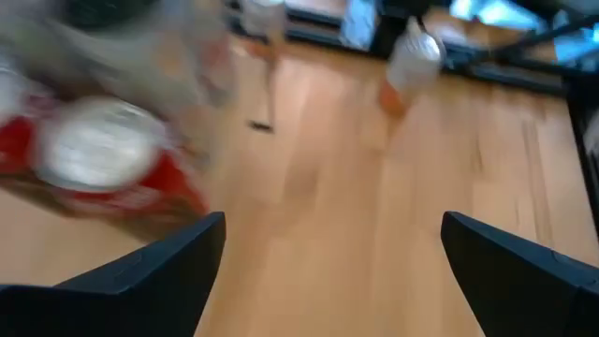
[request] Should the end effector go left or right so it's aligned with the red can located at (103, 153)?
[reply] left
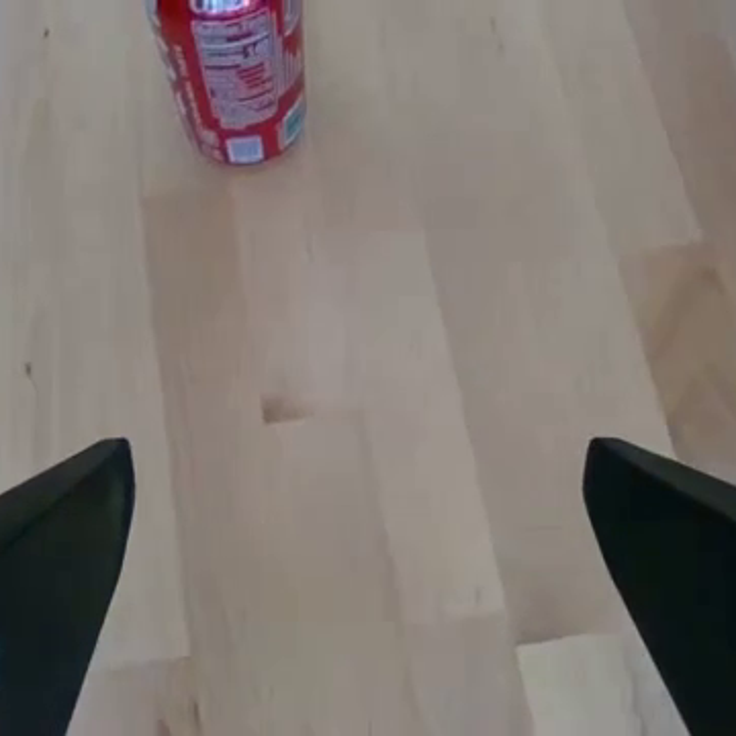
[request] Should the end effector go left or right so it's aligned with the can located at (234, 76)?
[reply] left
